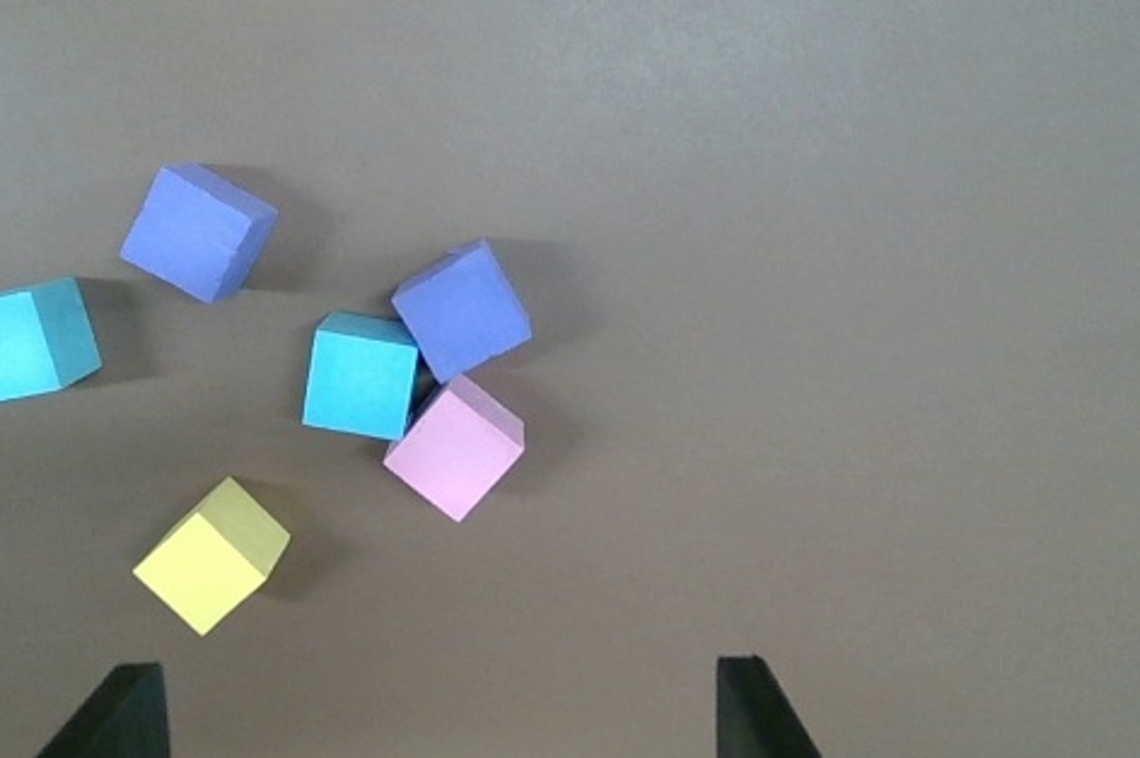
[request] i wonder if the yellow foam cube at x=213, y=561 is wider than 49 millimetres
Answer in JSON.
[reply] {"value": true}
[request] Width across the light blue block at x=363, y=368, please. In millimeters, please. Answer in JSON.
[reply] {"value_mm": 63}
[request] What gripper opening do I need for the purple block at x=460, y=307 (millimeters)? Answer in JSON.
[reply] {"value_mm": 63}
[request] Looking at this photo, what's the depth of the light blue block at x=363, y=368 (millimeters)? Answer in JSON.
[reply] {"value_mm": 549}
